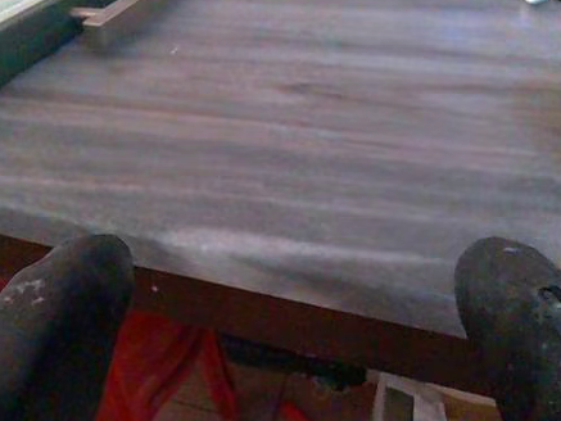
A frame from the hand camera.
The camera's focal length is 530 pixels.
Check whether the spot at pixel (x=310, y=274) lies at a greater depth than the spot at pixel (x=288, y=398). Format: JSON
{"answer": false}

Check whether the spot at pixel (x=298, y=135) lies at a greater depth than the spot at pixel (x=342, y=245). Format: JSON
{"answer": true}

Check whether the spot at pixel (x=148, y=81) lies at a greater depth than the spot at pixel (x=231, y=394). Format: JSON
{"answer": false}

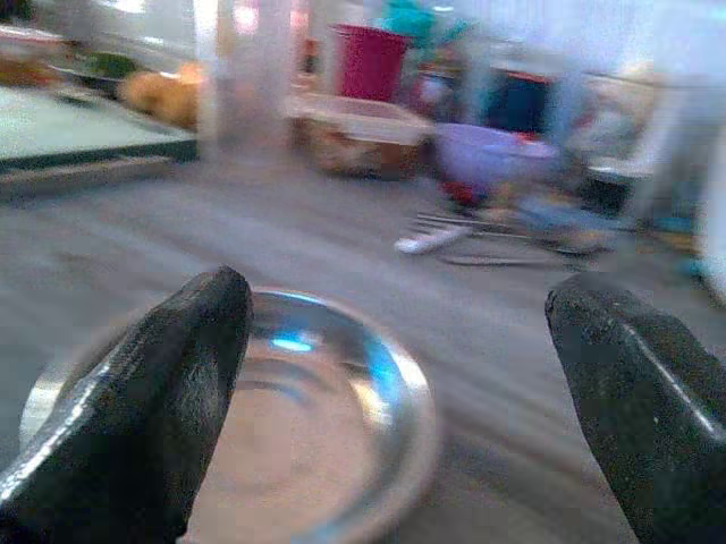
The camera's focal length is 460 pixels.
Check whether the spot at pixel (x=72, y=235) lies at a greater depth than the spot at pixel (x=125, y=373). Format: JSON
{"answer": true}

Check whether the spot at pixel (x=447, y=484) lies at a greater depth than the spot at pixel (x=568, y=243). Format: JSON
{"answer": false}

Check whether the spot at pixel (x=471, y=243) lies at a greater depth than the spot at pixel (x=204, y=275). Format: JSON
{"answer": true}

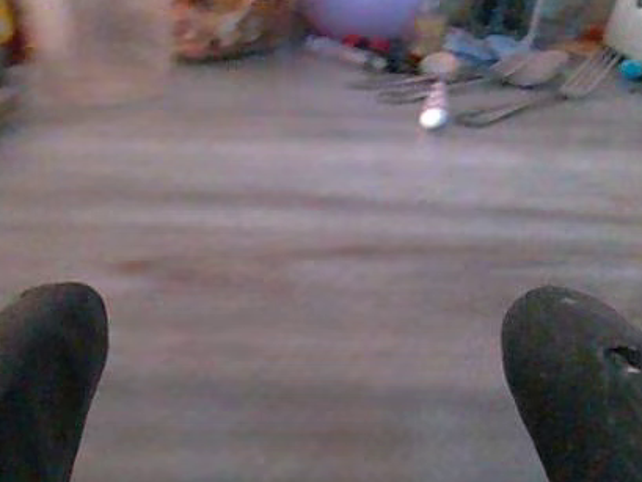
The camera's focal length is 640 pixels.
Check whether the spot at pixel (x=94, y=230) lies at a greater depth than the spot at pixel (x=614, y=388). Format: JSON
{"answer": true}

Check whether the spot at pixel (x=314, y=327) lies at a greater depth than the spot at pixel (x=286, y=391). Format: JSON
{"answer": true}

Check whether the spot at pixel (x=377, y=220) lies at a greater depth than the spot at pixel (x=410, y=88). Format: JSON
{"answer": false}

